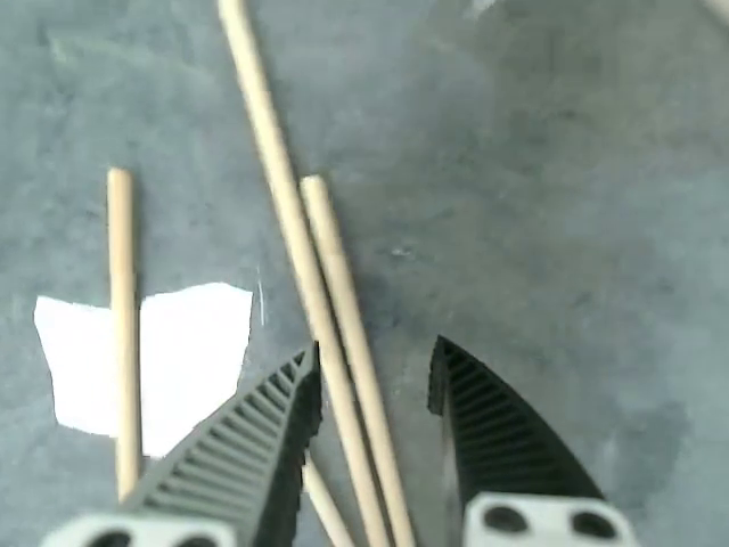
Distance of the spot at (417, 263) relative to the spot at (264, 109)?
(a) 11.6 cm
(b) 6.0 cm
(b)
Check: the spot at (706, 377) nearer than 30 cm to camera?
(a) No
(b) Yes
(b)
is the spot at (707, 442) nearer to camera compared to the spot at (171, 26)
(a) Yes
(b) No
(b)
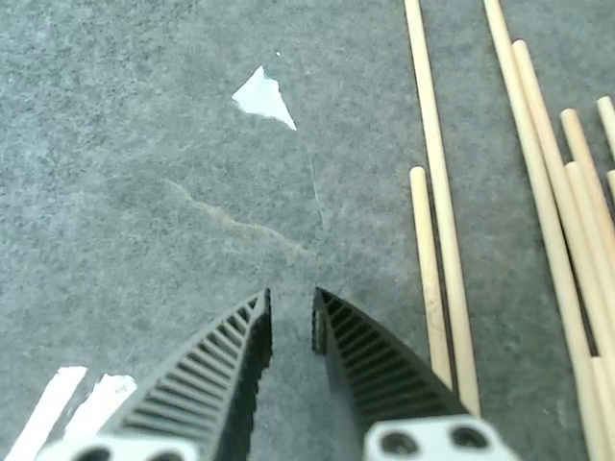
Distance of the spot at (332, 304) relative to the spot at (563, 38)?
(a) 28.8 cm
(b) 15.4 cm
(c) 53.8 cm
(b)
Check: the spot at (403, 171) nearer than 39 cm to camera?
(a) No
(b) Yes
(b)
